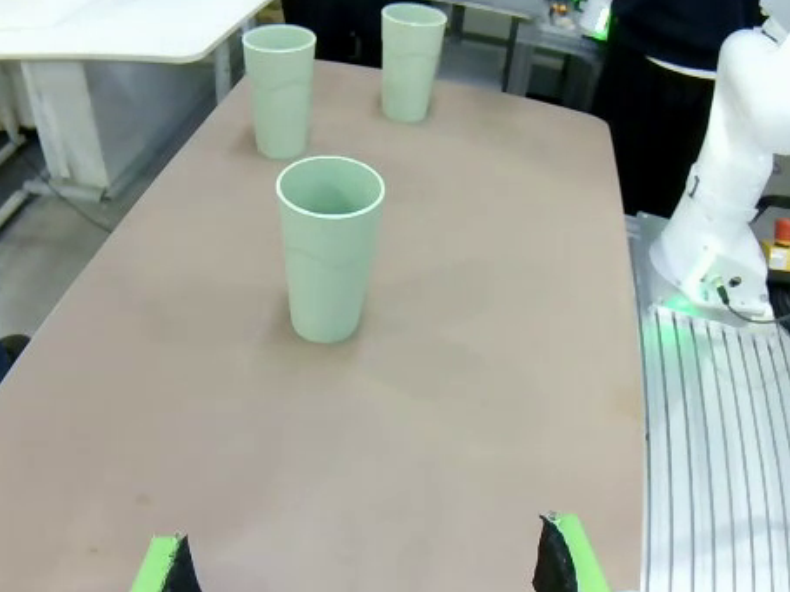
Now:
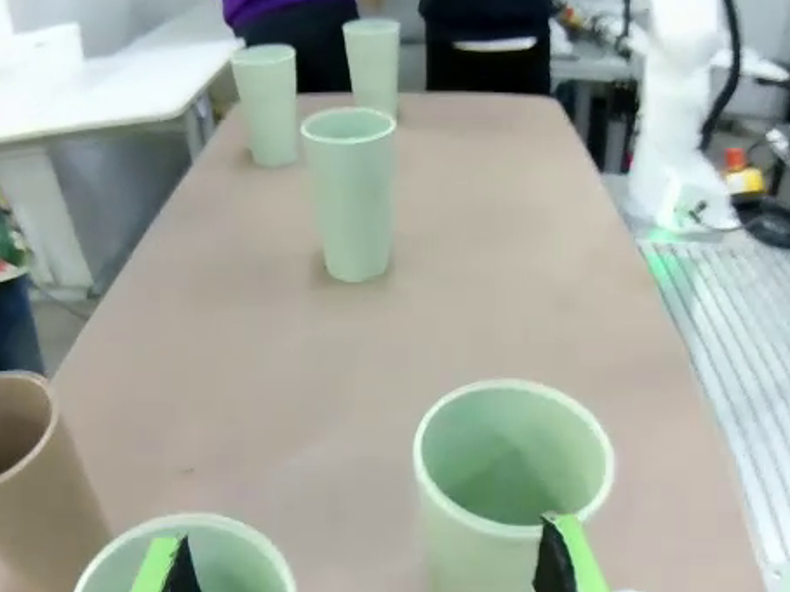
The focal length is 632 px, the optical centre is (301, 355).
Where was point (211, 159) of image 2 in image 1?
[210, 137]
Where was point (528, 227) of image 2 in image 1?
[528, 300]
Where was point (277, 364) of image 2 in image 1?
[210, 434]
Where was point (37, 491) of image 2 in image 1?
out of view
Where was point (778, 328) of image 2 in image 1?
[773, 446]
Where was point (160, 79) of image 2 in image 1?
[194, 7]
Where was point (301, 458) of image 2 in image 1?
[206, 557]
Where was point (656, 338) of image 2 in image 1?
[621, 483]
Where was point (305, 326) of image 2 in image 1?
[250, 390]
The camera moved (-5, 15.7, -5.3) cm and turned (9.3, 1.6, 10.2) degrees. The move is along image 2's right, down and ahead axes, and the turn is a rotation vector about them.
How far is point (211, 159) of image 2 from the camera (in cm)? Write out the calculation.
Same point in image 1: (210, 137)
Lens distortion: too large to triangulate
Estimated depth ≈ 93.7 cm
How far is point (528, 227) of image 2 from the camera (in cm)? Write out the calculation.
Same point in image 1: (528, 300)
Lens distortion: too large to triangulate
Estimated depth ≈ 70.5 cm
